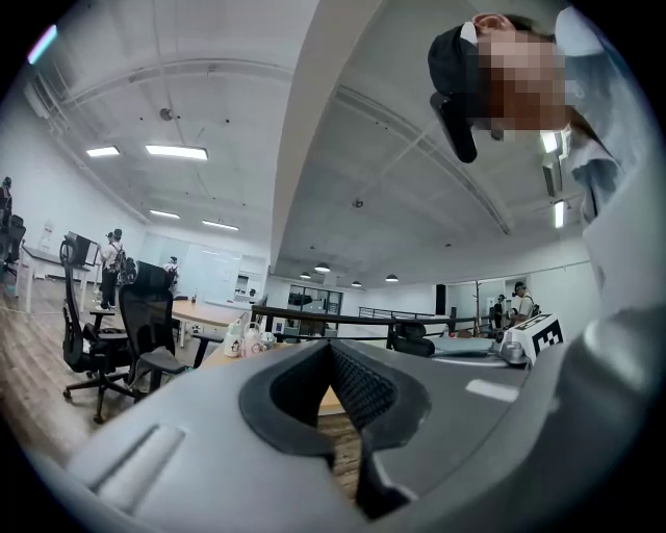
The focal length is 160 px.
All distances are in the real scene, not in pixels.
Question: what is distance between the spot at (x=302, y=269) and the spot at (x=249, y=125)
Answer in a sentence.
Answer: That's roughly 5.7m.

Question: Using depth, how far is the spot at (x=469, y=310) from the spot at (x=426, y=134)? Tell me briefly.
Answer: About 5.7m.

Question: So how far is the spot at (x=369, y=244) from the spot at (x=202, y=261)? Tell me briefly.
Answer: Roughly 5.9m.

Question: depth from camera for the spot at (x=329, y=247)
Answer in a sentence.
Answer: That's 5.8m.

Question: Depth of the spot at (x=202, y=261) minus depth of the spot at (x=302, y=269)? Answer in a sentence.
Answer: I'd say -2.5m.

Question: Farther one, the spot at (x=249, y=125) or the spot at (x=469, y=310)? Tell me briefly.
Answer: Looks like the spot at (x=469, y=310).

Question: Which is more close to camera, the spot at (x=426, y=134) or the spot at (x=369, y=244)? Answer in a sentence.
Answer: The spot at (x=426, y=134) sits closer.

